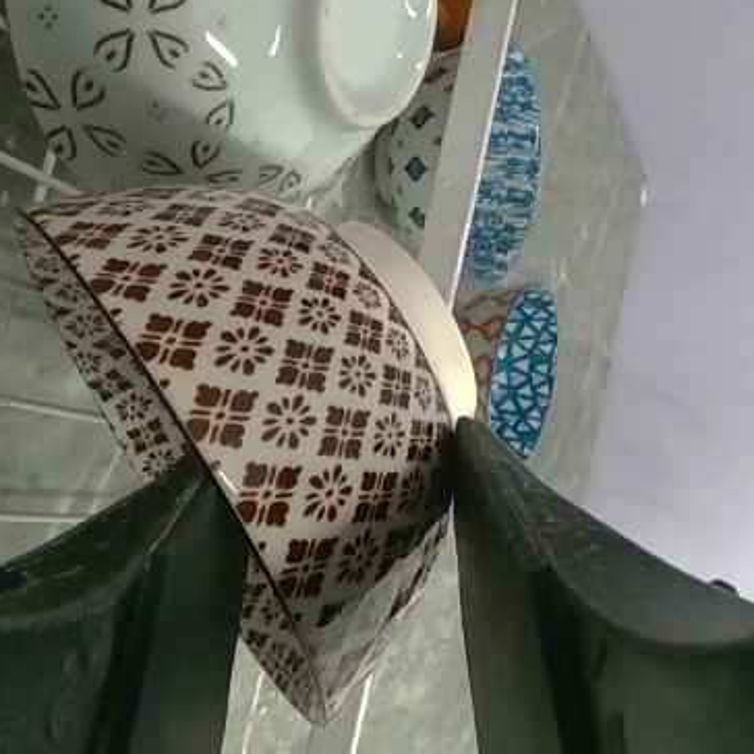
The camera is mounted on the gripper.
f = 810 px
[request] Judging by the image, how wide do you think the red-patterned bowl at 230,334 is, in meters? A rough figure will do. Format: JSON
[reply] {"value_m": 0.08}
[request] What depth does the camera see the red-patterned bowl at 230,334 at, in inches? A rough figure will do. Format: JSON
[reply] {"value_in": 5}
